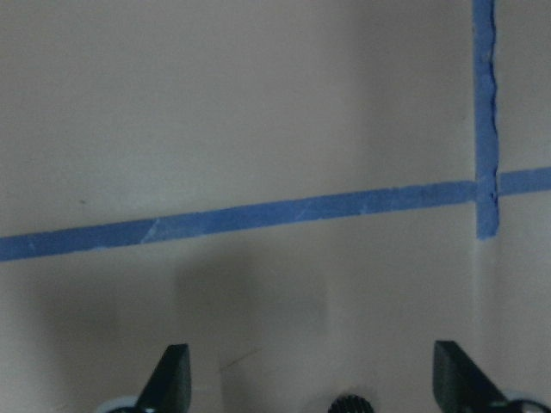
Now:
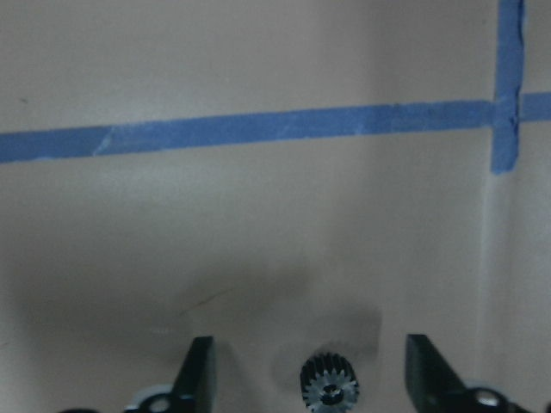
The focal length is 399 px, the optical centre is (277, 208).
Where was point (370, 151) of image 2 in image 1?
[374, 226]
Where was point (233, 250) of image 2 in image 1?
[261, 316]
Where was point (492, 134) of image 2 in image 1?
[476, 207]
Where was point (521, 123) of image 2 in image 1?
[500, 197]
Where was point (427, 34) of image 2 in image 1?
[416, 131]
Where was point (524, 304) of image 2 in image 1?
[514, 347]
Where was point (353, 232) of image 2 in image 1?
[363, 295]
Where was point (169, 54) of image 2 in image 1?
[203, 158]
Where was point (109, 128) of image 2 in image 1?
[154, 220]
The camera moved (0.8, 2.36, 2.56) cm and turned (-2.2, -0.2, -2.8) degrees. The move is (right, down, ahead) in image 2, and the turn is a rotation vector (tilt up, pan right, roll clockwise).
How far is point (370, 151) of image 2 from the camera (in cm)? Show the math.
Same point in image 1: (374, 226)
Lens distortion: small
Corrected for the turn = (374, 226) rotated by (2.2, 0.2, 2.8) degrees = (375, 215)
Disparity in y = 215 - 151 = 64 px
Pixels from centre = 215 - 208 = 7 px
Depth = (focal length * move down - pixels from centre * move ahead) / disparity = (399 * 2.36 - 7 * 2.56) / 64 = (941.64 - 17.92) / 64 = 923.72 / 64 = 14.4 cm
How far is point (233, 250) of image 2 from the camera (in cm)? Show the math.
Same point in image 1: (261, 316)
Lens distortion: small
Corrected for the turn = (261, 316) rotated by (2.2, 0.2, 2.8) degrees = (258, 299)
Disparity in y = 299 - 250 = 49 px
Pixels from centre = 299 - 208 = 91 px
Depth = (focal length * move down - pixels from centre * move ahead) / disparity = (399 * 2.36 - 91 * 2.56) / 49 = (941.64 - 232.96) / 49 = 708.68 / 49 = 14.5 cm
